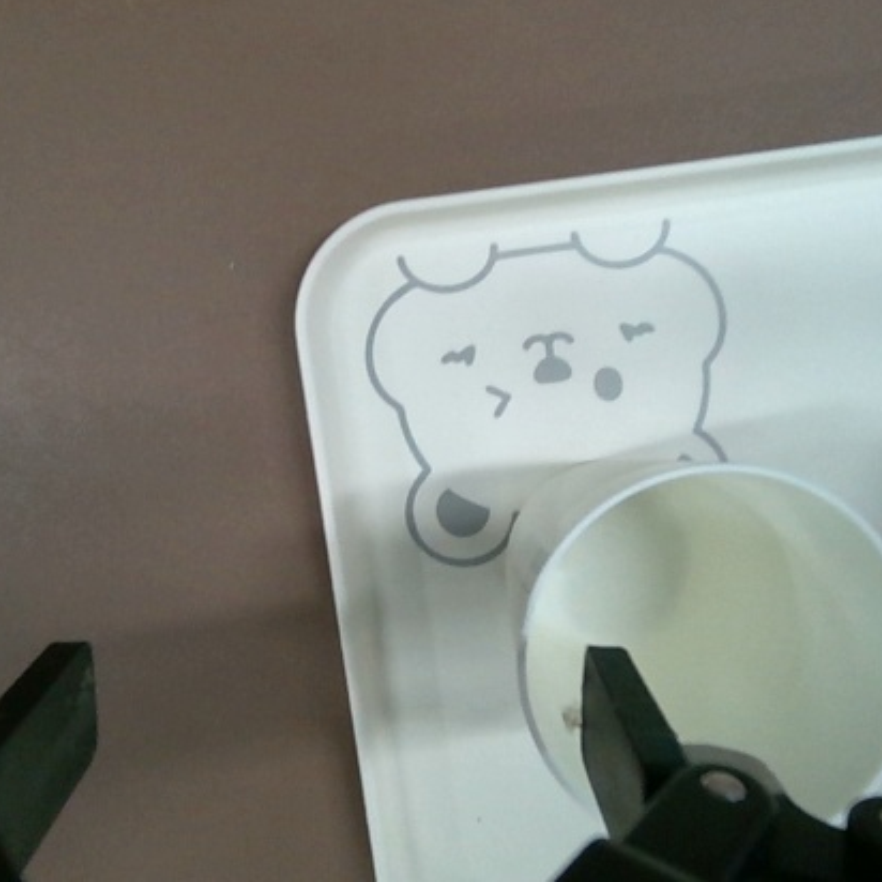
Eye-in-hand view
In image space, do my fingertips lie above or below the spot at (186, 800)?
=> The fingertips appear above the spot at (186, 800) in the photo.
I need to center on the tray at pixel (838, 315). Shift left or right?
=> Confirmed: right.
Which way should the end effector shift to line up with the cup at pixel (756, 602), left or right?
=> Going by the photo, right.
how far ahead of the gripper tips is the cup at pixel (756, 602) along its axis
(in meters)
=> Roughly 0.050 meters.
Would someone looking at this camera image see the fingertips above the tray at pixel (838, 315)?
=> No.
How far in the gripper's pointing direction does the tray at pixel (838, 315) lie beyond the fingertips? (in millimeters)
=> Still 82 millimeters.
